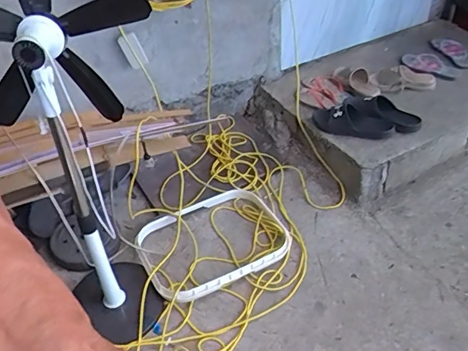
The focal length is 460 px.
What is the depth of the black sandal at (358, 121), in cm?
159.7
